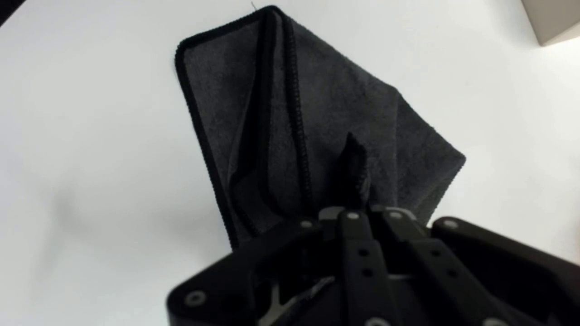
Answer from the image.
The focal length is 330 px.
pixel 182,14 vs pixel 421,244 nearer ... pixel 421,244
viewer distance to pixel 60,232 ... 22.8 centimetres
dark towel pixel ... 333,113
